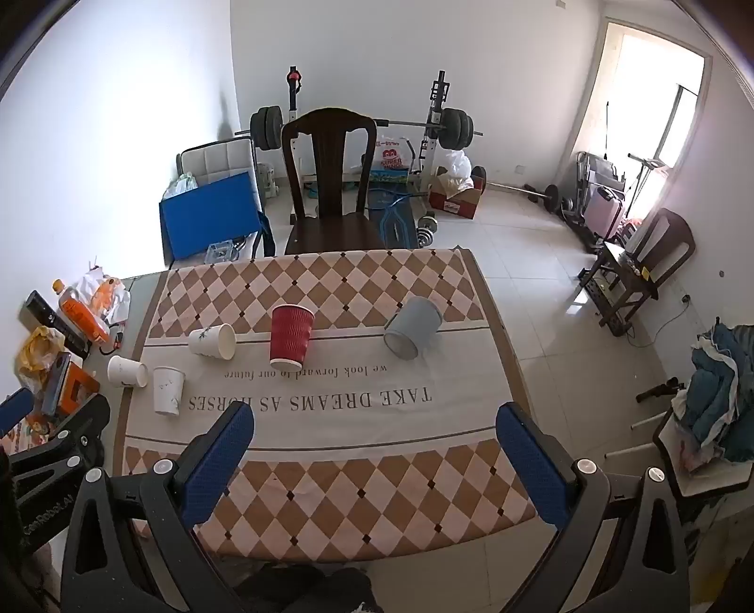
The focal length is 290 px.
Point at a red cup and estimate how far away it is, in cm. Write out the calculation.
Pixel: (291, 320)
Edge pixels: (289, 371), (294, 305)
Apparent size = sqrt((294 - 289)**2 + (371 - 305)**2) = 66 px
Real size ~ 12.4 cm
Distance from the camera = focal length * real size / apparent size = 290 * 12.4 / 66 = 54.5 cm
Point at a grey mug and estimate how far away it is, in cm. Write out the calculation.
Pixel: (409, 330)
Edge pixels: (392, 350), (433, 303)
Apparent size = sqrt((433 - 392)**2 + (350 - 303)**2) = 62 px
Real size ~ 12.2 cm
Distance from the camera = focal length * real size / apparent size = 290 * 12.2 / 62 = 57.1 cm
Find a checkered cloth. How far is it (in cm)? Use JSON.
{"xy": [391, 505], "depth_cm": 41.1}
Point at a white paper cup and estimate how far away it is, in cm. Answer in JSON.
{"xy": [216, 341], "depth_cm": 49.3}
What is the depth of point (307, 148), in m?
1.98
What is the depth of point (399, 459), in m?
0.46
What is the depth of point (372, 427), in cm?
49.1
